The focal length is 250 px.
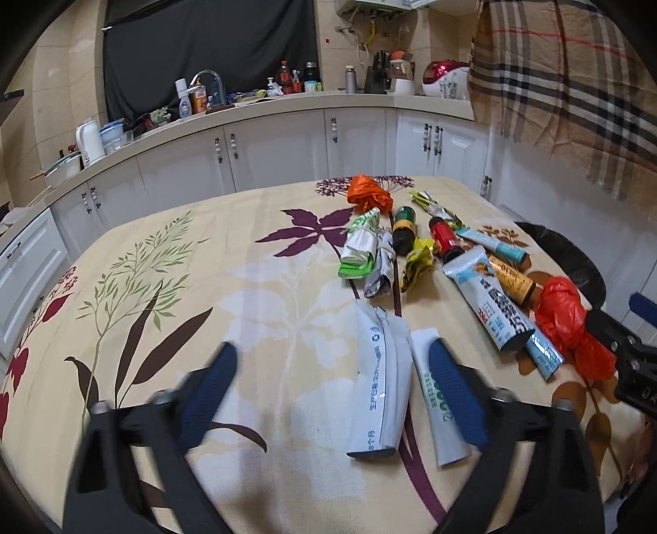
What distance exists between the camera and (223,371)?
0.318 ft

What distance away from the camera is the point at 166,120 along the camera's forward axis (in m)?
1.098

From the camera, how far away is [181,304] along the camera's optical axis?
0.651 feet

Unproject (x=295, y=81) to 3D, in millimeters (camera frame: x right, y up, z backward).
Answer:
(-229, 1226, -1236)

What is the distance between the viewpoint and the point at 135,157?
76.5 cm

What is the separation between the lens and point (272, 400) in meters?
0.134

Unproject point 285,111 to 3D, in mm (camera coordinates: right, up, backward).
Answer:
(-190, 673, -862)

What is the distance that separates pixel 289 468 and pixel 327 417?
0.037 m

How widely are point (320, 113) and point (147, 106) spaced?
1.186 metres

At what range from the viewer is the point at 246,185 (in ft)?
3.390

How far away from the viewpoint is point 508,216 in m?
0.585

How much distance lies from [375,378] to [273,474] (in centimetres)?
7.6

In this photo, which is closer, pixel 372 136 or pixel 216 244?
pixel 216 244

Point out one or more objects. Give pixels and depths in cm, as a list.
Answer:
- orange bag (368, 193): 29.2 cm
- white tube (431, 390): 12.4 cm
- white flat pouch (382, 382): 11.1 cm
- floral tablecloth (255, 296): 20.5 cm

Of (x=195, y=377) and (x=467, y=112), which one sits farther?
(x=467, y=112)

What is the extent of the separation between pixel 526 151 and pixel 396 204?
1.615 ft

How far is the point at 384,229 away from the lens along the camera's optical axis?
262 millimetres

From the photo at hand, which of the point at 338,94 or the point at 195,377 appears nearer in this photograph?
the point at 195,377
